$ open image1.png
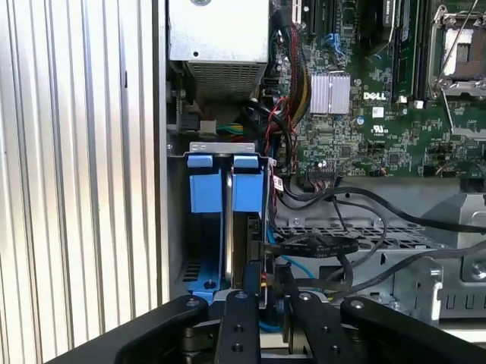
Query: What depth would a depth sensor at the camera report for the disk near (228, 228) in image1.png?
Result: 0.217 m
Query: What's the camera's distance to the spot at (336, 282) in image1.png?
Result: 0.270 m
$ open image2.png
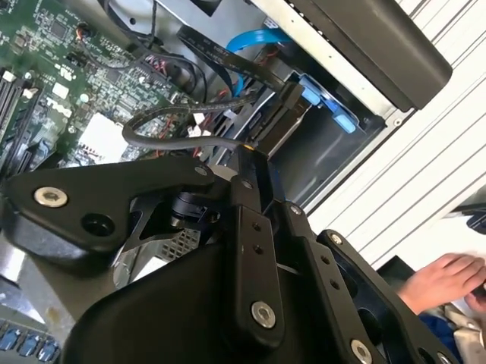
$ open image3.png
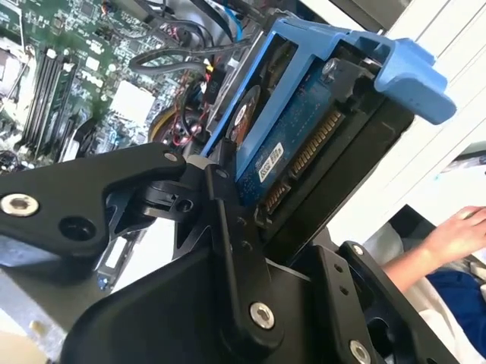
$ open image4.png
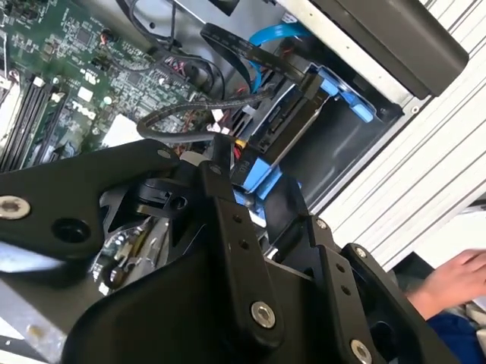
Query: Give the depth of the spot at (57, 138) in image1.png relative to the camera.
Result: 0.344 m
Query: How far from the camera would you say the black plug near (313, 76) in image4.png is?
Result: 0.170 m
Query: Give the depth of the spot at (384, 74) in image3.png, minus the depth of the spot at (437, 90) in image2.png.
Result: -0.098 m
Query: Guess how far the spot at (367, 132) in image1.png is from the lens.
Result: 0.347 m
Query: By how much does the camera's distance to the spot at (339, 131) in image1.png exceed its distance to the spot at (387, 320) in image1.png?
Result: 0.255 m
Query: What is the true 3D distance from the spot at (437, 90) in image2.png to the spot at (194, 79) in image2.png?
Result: 0.220 m
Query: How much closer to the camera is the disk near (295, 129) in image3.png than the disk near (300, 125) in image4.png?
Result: 0.105 m
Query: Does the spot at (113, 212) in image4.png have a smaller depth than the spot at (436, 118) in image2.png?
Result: Yes
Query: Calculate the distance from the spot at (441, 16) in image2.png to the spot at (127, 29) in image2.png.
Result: 0.314 m
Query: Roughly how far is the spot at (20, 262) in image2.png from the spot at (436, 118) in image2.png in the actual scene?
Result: 0.417 m
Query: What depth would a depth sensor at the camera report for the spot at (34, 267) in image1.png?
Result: 0.354 m
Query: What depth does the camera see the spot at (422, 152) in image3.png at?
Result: 0.445 m
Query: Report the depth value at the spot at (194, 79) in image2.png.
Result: 0.311 m
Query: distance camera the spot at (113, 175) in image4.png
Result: 0.086 m
